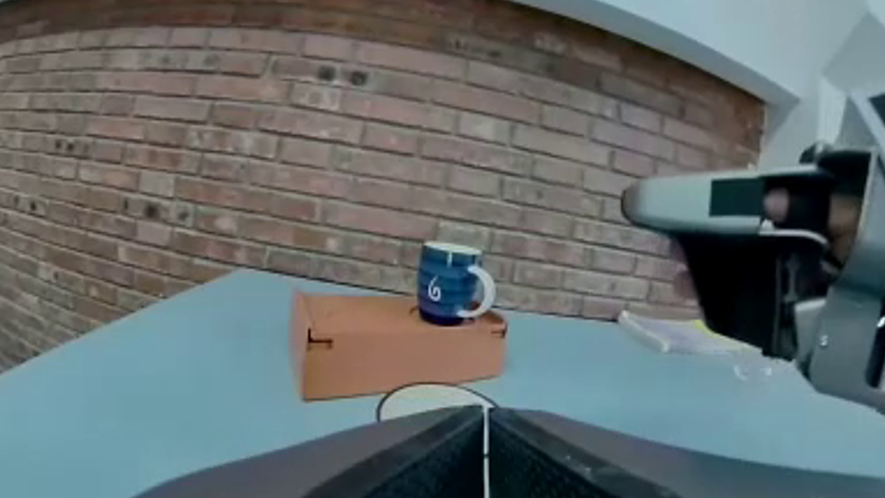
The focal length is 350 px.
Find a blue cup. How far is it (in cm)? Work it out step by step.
Pixel: (450, 276)
Edge pixels: (456, 244), (456, 325)
Apparent size = 325 − 244 = 81 px
True size ≈ 9.6 cm
Depth = focal length × true size / apparent size = 350 × 9.6 / 81 = 41.5 cm
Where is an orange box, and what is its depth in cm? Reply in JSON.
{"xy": [350, 341], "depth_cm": 32.2}
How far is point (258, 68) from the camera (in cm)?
63.9
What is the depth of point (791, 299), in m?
0.15
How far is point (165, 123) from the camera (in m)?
0.62
